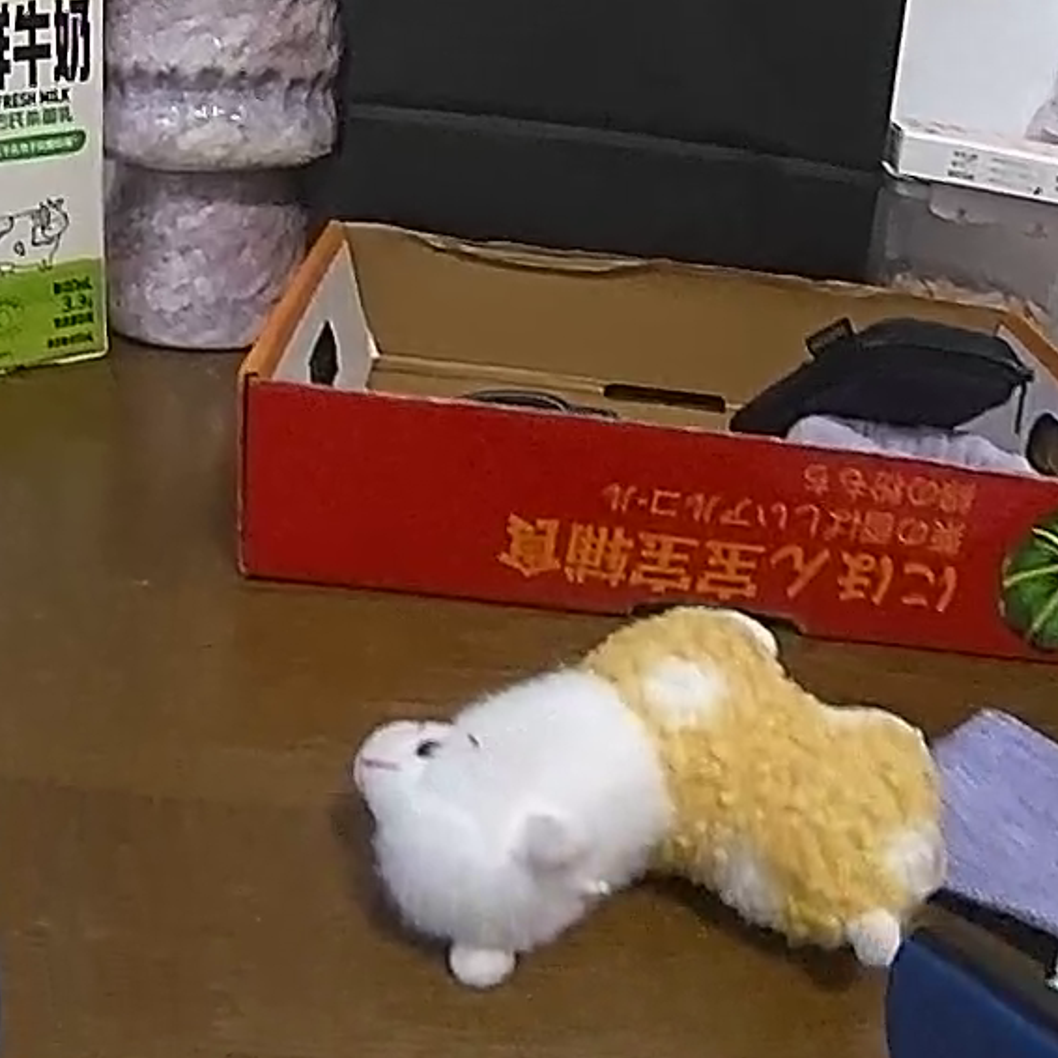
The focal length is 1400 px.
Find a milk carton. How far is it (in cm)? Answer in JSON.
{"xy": [8, 12], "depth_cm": 54.9}
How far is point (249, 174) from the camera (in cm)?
63.3
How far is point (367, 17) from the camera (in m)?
0.600
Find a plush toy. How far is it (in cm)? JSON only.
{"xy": [673, 754], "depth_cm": 31.9}
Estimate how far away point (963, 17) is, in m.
0.686
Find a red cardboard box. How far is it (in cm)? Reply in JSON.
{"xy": [507, 425], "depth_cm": 43.2}
